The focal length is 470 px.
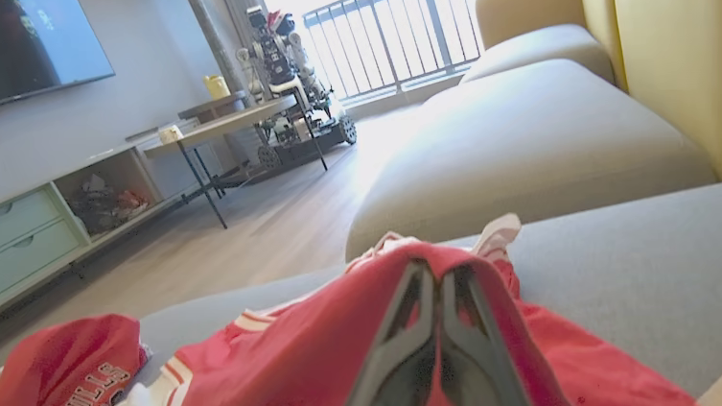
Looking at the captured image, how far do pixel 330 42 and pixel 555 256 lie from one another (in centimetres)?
435.4

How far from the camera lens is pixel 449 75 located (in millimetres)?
4048

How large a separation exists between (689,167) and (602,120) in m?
0.196

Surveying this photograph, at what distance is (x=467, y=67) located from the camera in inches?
157.29

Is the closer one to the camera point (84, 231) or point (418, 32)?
point (84, 231)

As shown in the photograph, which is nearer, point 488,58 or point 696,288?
point 696,288

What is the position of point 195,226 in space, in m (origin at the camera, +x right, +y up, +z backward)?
(-0.890, -0.134, -2.728)

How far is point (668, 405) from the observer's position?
0.643 feet

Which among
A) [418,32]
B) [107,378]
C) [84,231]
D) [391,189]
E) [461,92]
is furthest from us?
[418,32]

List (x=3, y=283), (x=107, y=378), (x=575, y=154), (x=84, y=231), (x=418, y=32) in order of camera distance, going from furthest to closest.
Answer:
(x=418, y=32) → (x=84, y=231) → (x=3, y=283) → (x=575, y=154) → (x=107, y=378)

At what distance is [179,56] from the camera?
3657 mm

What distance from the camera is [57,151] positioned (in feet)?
9.021

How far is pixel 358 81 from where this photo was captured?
4491 mm

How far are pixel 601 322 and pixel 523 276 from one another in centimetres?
8.8

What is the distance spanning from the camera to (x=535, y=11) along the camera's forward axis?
2.681 meters

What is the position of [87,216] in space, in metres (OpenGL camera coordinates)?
(-1.377, -0.073, -2.616)

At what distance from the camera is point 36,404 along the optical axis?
1.369ft

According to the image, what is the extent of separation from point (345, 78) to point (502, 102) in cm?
351.1

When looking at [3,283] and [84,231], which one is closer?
[3,283]

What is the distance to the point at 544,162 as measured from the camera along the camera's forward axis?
0.691 metres

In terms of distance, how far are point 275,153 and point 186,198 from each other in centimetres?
61.7

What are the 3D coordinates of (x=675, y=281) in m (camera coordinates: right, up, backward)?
(0.211, -0.053, -0.290)

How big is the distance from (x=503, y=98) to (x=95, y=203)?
2.328 metres
